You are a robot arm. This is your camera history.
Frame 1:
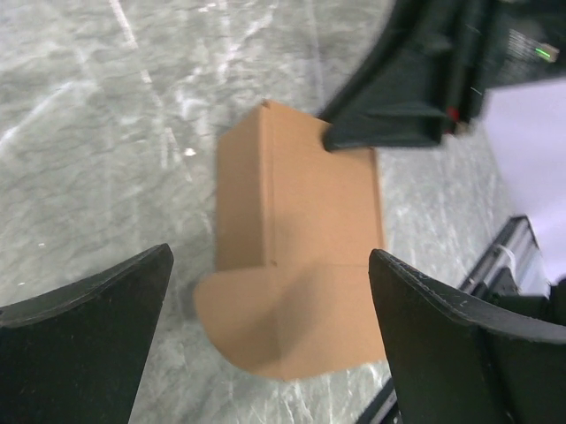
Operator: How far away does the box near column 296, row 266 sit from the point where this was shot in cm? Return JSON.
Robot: {"result_cm": 19.7}
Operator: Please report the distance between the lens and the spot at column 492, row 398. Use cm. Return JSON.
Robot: {"result_cm": 6.3}
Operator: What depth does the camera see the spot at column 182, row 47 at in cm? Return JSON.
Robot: {"result_cm": 25.0}
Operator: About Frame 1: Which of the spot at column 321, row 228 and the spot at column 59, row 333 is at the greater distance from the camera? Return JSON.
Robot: {"result": "spot at column 321, row 228"}
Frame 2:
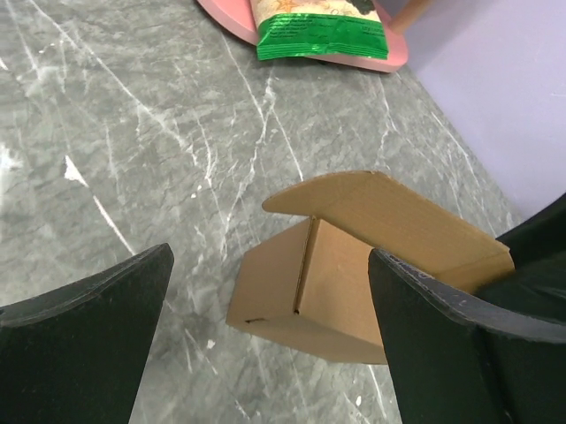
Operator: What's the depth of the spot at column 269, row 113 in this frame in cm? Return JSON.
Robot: {"result_cm": 38.7}
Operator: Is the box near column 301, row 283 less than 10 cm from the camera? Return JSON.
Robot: {"result": false}
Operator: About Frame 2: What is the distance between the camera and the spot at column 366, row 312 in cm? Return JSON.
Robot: {"result_cm": 20.6}
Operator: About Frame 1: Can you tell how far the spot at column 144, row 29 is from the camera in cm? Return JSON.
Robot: {"result_cm": 23.4}
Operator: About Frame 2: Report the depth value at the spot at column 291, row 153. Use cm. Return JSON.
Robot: {"result_cm": 37.9}
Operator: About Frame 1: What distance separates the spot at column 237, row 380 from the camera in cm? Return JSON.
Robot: {"result_cm": 23.1}
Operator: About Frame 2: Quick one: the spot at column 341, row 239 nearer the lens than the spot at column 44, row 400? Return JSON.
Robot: {"result": false}
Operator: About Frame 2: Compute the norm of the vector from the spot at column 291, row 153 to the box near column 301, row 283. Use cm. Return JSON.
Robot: {"result_cm": 21.6}
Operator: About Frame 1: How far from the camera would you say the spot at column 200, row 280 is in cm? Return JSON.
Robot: {"result_cm": 22.7}
